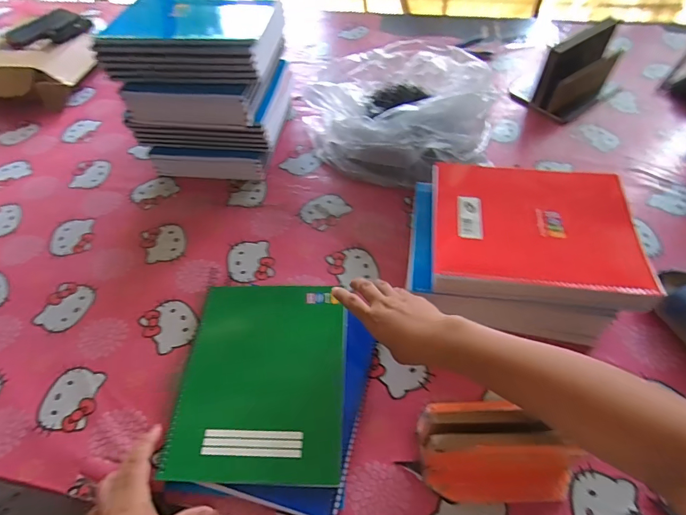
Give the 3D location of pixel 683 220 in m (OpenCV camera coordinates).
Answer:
(0.541, -0.058, 0.627)

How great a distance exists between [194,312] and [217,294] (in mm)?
57

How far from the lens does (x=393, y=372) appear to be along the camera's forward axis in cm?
50.6

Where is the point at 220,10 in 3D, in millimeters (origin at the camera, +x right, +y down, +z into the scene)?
(-198, -397, 631)

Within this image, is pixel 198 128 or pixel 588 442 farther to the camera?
pixel 198 128

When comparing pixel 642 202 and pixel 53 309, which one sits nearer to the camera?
pixel 53 309

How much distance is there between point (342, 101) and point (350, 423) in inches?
19.59

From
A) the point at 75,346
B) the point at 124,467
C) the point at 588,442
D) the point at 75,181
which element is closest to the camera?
the point at 588,442

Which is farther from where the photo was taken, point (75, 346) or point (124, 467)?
point (75, 346)

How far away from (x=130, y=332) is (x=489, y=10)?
1.799 metres

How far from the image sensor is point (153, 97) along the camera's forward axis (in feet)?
2.050

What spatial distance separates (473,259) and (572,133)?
401 millimetres

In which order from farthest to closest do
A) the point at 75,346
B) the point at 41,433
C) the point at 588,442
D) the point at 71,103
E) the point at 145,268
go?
the point at 71,103
the point at 145,268
the point at 75,346
the point at 41,433
the point at 588,442

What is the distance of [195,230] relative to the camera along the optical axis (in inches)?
26.18

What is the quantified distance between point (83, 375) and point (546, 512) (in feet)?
1.913

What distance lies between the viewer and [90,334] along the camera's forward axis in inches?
22.18

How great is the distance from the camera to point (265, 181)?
73.0 cm

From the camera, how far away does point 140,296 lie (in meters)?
0.592

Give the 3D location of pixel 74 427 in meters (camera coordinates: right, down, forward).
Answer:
(-0.332, 0.211, 0.484)

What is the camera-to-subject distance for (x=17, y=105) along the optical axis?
0.926 metres

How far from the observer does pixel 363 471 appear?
0.441 metres

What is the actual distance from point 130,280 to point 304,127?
1.437ft

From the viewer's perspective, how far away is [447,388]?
491mm
